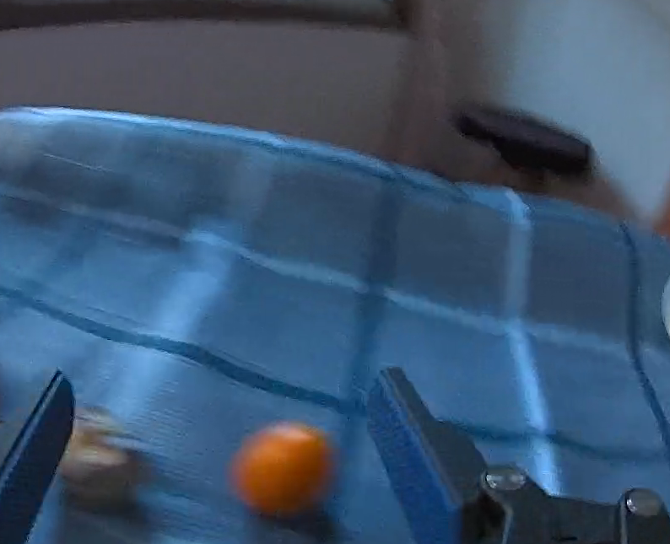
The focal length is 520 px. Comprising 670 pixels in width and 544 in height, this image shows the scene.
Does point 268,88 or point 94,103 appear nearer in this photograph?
point 94,103

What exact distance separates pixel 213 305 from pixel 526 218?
9.41 inches

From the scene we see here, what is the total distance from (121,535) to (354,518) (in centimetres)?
9.2

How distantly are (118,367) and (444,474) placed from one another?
0.657 feet

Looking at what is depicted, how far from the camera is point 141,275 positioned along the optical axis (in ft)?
1.017

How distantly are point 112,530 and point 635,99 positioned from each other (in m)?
2.488

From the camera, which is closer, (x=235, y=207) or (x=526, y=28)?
(x=235, y=207)

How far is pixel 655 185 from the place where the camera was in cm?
204.1

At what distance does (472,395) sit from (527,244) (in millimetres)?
142

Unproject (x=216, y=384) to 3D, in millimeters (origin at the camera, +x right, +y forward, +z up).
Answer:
(-56, 243, -55)

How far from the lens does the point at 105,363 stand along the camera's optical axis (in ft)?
0.786

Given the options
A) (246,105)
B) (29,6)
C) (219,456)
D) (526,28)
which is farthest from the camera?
(526,28)

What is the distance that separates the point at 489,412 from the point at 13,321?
267 millimetres

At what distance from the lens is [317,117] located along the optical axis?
1.950 meters

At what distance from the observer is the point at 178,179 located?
0.374 metres

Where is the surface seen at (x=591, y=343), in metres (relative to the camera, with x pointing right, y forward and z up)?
(0.184, 0.333, -0.051)

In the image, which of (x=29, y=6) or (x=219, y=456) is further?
(x=29, y=6)

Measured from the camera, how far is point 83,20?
104.1 cm

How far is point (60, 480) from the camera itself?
0.568 ft

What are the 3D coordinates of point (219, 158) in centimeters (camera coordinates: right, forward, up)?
(-8.8, 38.6, 8.8)

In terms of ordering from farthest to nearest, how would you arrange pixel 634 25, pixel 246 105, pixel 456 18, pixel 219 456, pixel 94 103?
1. pixel 456 18
2. pixel 634 25
3. pixel 246 105
4. pixel 94 103
5. pixel 219 456

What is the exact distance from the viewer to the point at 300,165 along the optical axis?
15.16 inches

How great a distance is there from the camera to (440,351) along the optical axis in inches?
11.94
